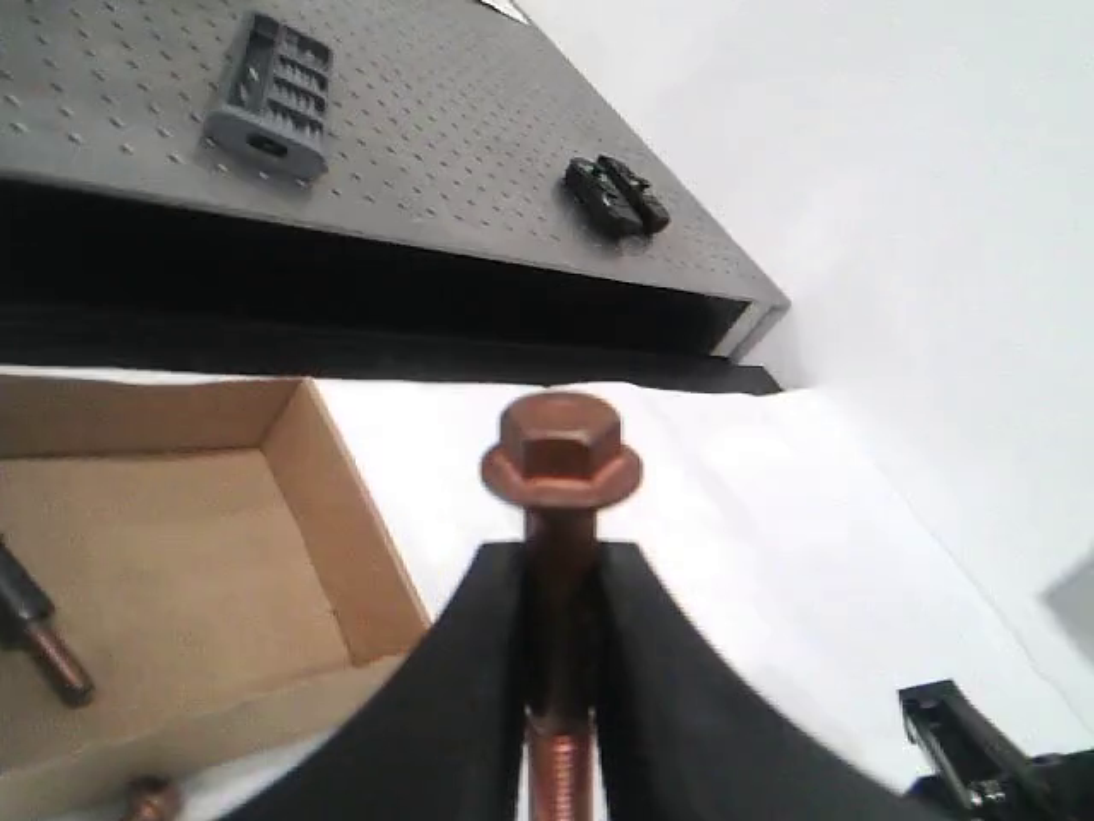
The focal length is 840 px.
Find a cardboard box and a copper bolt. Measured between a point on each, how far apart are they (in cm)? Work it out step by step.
Cardboard box: at (195, 522), depth ≈ 36.5 cm
Copper bolt: at (142, 794), depth ≈ 26.7 cm
Offset in the image plane ≈ 7.2 cm
Depth offset = 36.5 - 26.7 = 9.8 cm
Total distance = √(offset in the image plane² + depth offset²) = √(7.2² + 9.8²) = 12.2 cm
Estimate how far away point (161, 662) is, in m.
0.312
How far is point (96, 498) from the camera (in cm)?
34.8
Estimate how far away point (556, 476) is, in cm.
9.9
